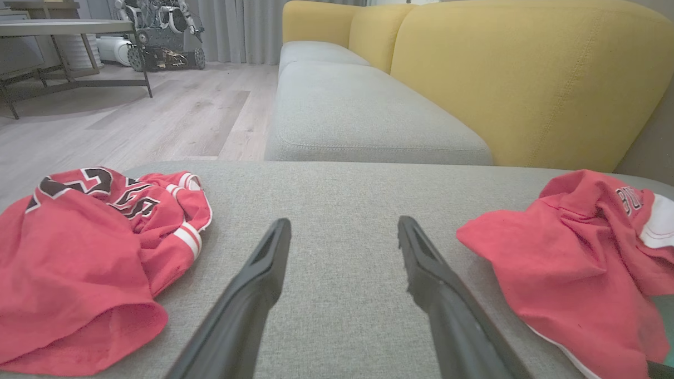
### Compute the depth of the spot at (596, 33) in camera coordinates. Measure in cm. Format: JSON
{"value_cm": 51.9}

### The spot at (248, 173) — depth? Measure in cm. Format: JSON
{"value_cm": 39.7}

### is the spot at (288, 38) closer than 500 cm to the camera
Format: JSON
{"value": true}

